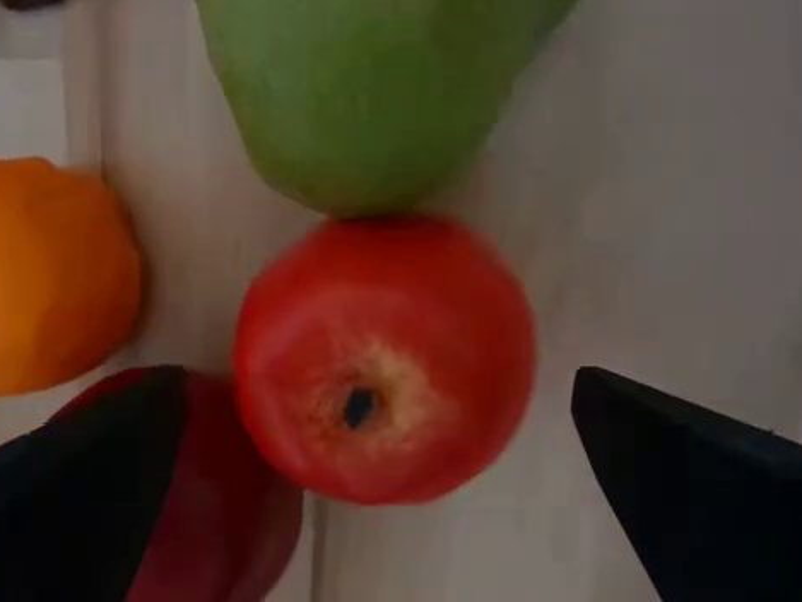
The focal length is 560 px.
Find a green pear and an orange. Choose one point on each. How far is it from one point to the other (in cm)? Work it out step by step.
Green pear: pixel (368, 89), depth ≈ 9.3 cm
Orange: pixel (0, 277), depth ≈ 13.5 cm
Difference in the image plane ≈ 9.3 cm
Depth difference = 13.5 - 9.3 = 4.2 cm
Total distance = √(difference in the image plane² + depth difference²) = √(9.3² + 4.2²) = 10.2 cm
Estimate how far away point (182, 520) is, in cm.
12.6
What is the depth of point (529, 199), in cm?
16.0
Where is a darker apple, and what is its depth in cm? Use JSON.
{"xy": [223, 501], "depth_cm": 13.4}
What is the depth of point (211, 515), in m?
0.13
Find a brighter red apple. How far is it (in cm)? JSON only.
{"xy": [385, 353], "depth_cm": 10.9}
